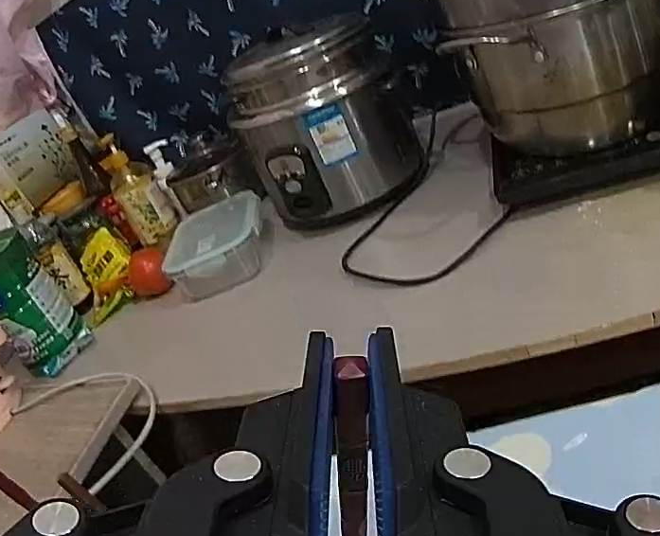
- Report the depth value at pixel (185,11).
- 983 mm
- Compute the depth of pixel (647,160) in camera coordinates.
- 573 mm
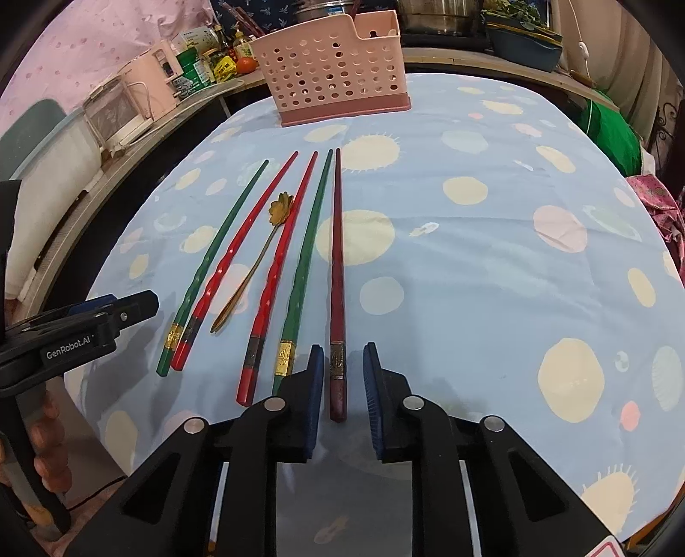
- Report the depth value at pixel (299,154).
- 255 mm
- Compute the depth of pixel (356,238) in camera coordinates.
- 171 mm
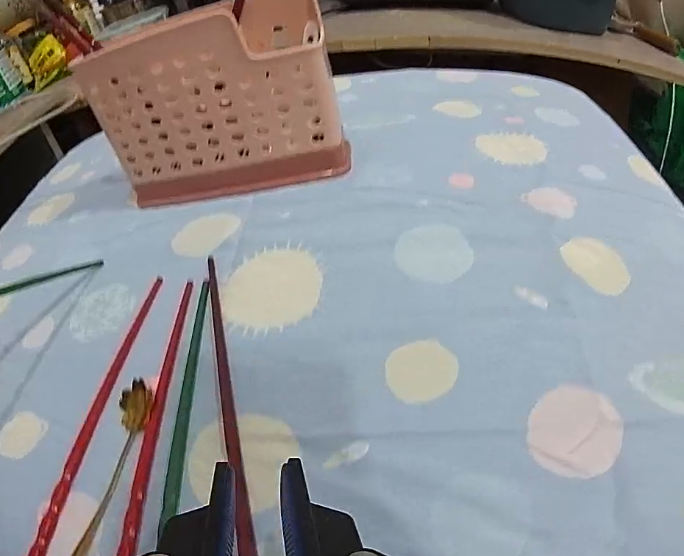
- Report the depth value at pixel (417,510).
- 162 mm
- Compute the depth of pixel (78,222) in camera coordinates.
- 373 mm
